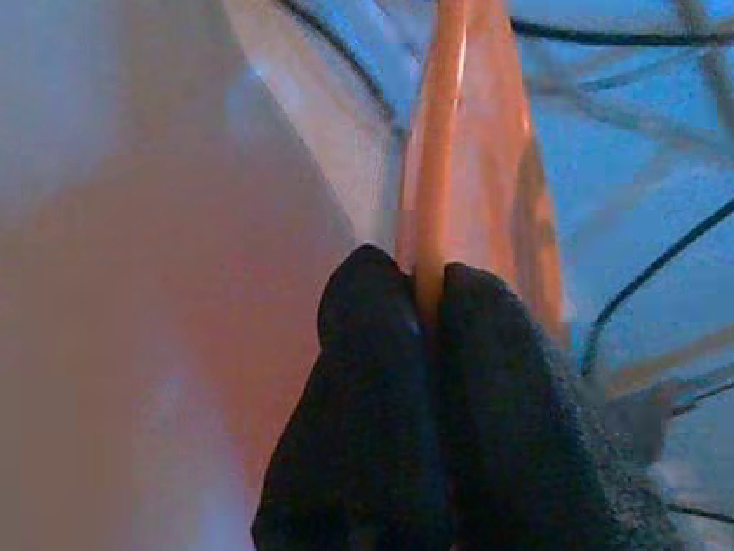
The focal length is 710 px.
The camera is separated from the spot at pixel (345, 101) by 39 cm.
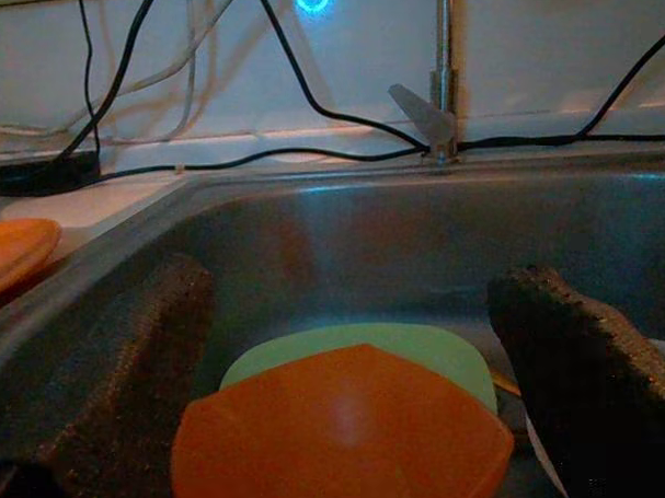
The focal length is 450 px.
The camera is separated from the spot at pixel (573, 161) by 41 cm.
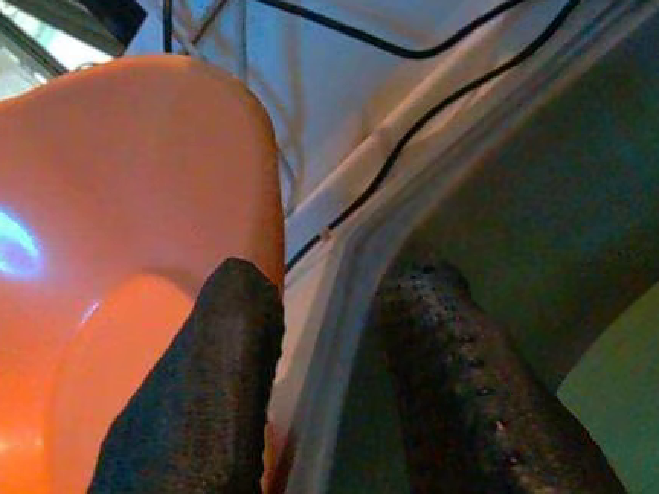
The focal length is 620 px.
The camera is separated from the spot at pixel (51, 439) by 22 cm.
